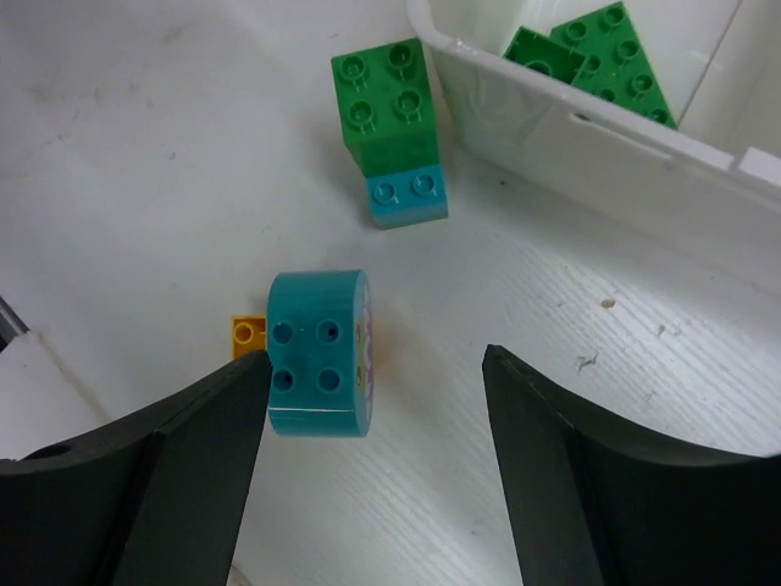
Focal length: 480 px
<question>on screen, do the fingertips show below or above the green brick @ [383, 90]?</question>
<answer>below</answer>
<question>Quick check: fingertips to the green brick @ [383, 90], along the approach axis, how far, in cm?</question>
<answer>7.2 centimeters</answer>
